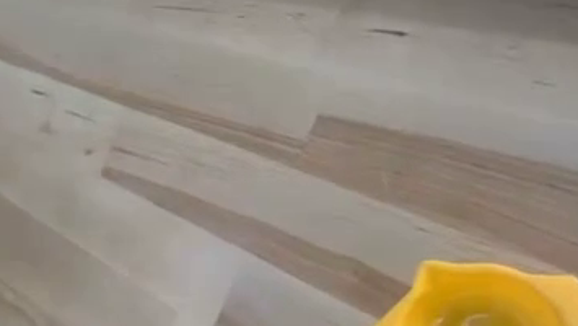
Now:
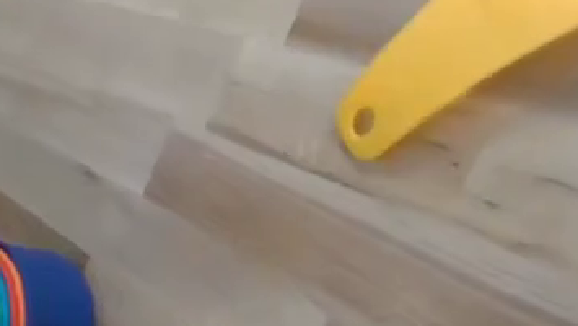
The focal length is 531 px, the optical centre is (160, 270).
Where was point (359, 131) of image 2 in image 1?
out of view
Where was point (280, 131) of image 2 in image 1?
out of view
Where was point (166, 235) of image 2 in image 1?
out of view
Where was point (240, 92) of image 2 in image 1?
out of view
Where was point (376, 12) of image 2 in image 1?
out of view
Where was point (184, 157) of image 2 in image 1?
out of view
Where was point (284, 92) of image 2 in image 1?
out of view
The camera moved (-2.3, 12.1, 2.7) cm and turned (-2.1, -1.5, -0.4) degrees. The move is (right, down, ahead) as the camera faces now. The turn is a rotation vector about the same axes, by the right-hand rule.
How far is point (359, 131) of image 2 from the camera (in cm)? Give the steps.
In image 1: out of view, so can't triangulate
Depth by eye ~ 20.8 cm
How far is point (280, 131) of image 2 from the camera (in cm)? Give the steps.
In image 1: out of view, so can't triangulate
Depth by eye ~ 23.3 cm
